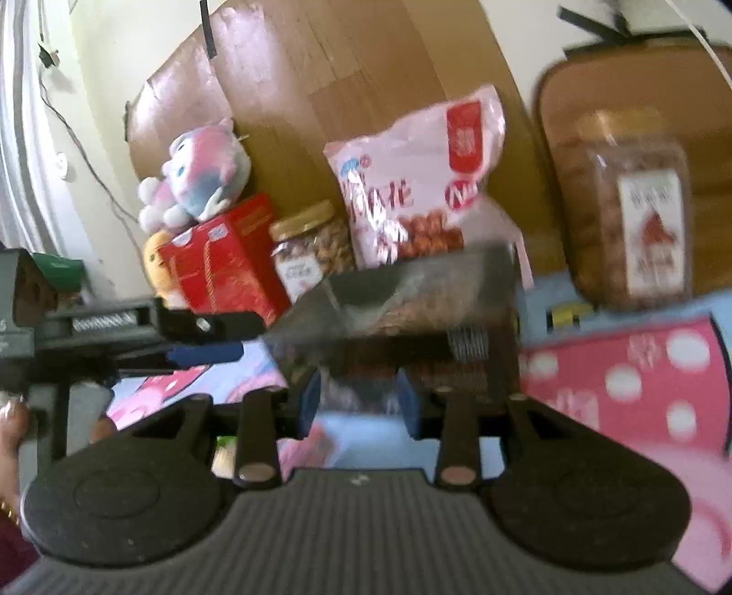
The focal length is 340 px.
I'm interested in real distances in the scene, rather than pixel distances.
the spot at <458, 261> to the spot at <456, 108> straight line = 19.5 centimeters.
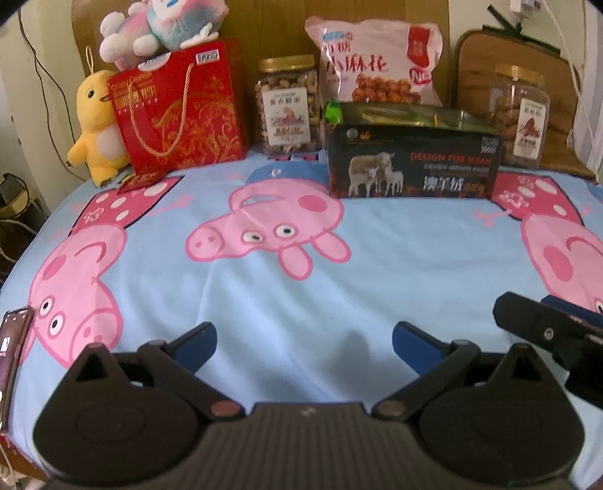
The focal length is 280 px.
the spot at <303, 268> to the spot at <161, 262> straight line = 13.6 centimeters.
